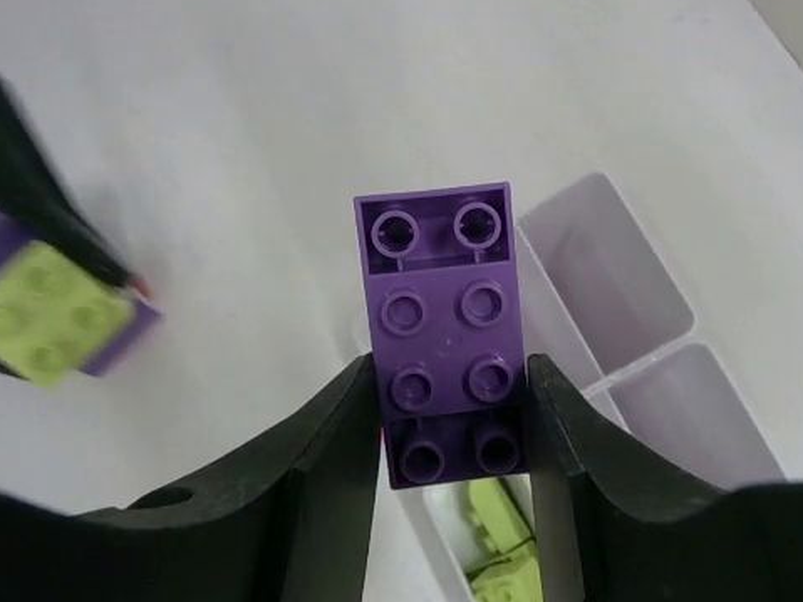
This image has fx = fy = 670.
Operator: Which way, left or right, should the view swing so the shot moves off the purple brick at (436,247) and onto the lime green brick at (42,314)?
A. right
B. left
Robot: B
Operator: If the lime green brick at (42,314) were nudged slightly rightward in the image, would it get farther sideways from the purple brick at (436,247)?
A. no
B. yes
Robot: A
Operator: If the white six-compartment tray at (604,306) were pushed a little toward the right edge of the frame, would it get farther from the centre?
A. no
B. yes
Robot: B
